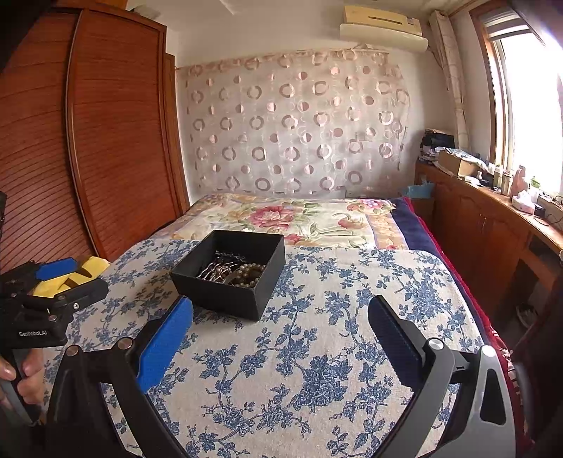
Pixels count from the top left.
- How far apart are the wooden wardrobe at (106, 141) and the point at (316, 234) in real space, point to point?
- approximately 1155 mm
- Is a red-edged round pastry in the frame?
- no
